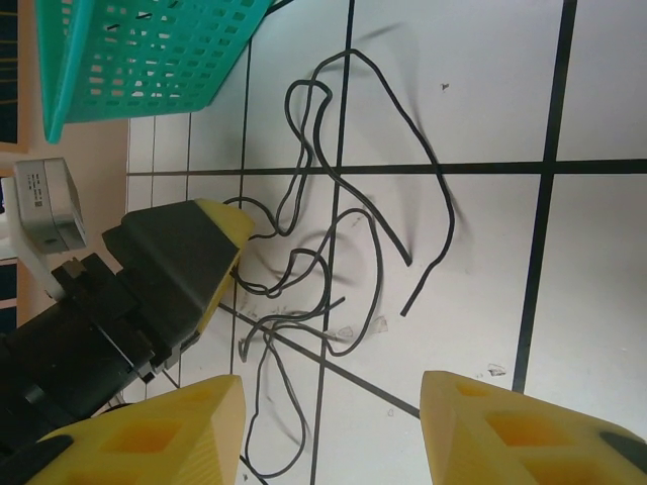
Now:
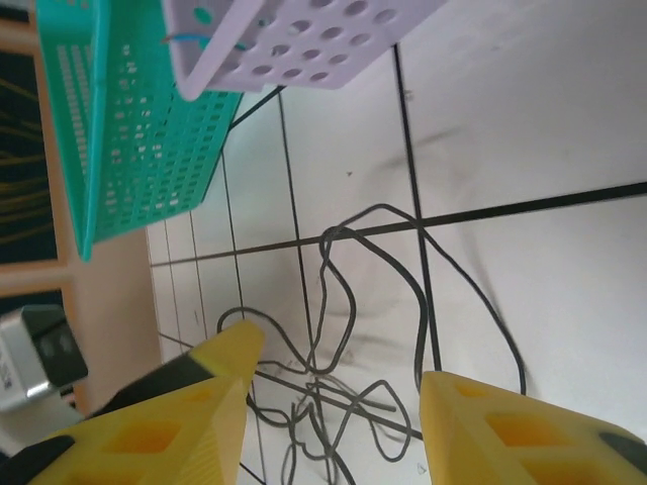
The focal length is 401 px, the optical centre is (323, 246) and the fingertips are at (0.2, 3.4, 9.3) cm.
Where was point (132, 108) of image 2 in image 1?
out of view
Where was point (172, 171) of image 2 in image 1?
[179, 60]
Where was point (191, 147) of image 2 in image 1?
[209, 34]
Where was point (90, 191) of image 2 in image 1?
[69, 59]
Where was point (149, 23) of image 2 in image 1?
out of view
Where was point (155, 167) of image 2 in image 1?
[158, 48]
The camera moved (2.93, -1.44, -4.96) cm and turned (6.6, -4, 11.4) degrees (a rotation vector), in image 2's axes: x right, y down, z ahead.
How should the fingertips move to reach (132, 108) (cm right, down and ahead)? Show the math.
Match in image 1: out of view, so can't triangulate
Estimated depth ≈ 23.2 cm
Right of the camera = (x − centre x) × depth ÷ focal length = (132 − 323) × 23.2 ÷ 401 = -11.1 cm
Down from the camera = (y − centre y) × depth ÷ focal length = (108 − 246) × 23.2 ÷ 401 = -8.0 cm
From the fingertips = (right, down, depth) − fingertips = (-11.1, -8.0, 23.2) − (0.2, 3.4, 9.3) = (-11.3, -11.4, 13.9) cm
Is that point where the fingertips would close? no
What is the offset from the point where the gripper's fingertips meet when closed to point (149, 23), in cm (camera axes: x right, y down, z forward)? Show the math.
Match in image 1: out of view, so can't triangulate
Estimated depth ≈ 20.0 cm
Right of the camera ≈ -8.8 cm
Down from the camera ≈ -11.3 cm
From the fingertips = (right, down, depth) − fingertips = (-8.8, -11.3, 20.0) − (0.2, 3.4, 9.3) = (-9.0, -14.7, 10.7) cm
Is that point where the fingertips would close? no
